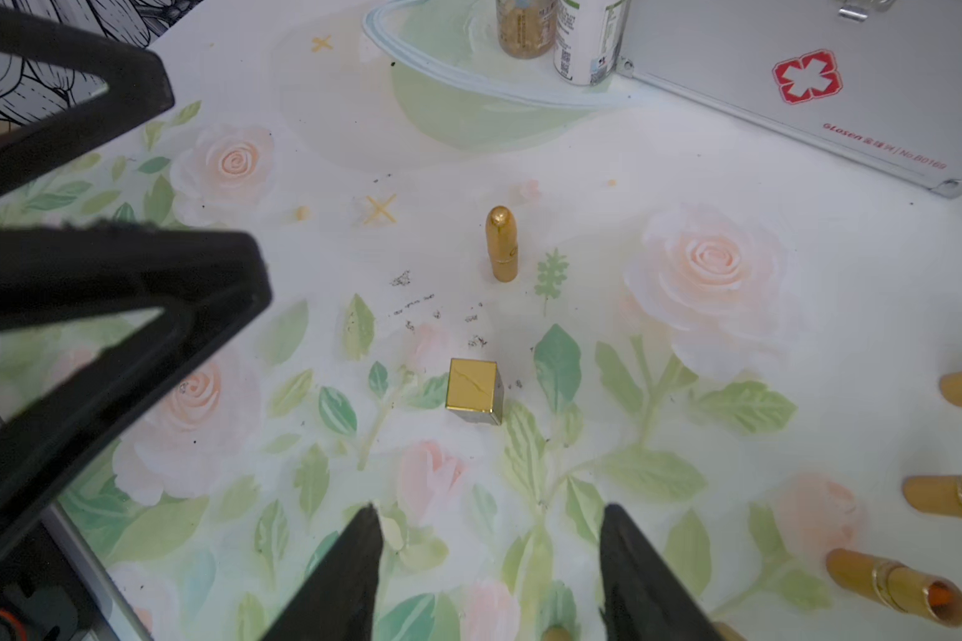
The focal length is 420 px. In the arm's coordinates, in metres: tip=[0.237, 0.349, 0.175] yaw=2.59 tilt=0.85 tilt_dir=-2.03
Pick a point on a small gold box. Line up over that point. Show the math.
Small gold box: pixel (476, 387)
Going straight down, the gripper lands at: (518, 486)
Offset right in the picture ≈ -0.017 m
Offset up in the picture ≈ 0.043 m
Picture right, in the arm's axes = (cos(yaw), sin(yaw)) = (cos(2.59), sin(2.59)) = (-0.852, 0.524)
Picture up, in the arm's axes = (-sin(yaw), cos(yaw)) = (-0.524, -0.852)
Move = offset right * picture right + offset up * picture up = -0.017 * (-0.852, 0.524) + 0.043 * (-0.524, -0.852) = (-0.008, -0.046) m
Goal = tip + move = (0.237, 0.349) + (-0.008, -0.046) = (0.229, 0.303) m
Length of the move = sqrt((-0.008)^2 + (-0.046)^2) = 0.047 m
Lined up before moving (within 0.02 m)? 0.047 >= 0.02, so no
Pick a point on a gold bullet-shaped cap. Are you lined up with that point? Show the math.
Gold bullet-shaped cap: pixel (501, 221)
Going straight down, the gripper lands at: (518, 486)
Offset right in the picture ≈ -0.006 m
Offset up in the picture ≈ 0.129 m
Picture right, in the arm's axes = (cos(yaw), sin(yaw)) = (cos(2.59), sin(2.59)) = (-0.852, 0.524)
Picture up, in the arm's axes = (-sin(yaw), cos(yaw)) = (-0.524, -0.852)
Move = offset right * picture right + offset up * picture up = -0.006 * (-0.852, 0.524) + 0.129 * (-0.524, -0.852) = (-0.062, -0.113) m
Goal = tip + move = (0.237, 0.349) + (-0.062, -0.113) = (0.175, 0.236) m
Length of the move = sqrt((-0.062)^2 + (-0.113)^2) = 0.129 m
Lined up (within 0.02 m)? 0.129 >= 0.02, so no
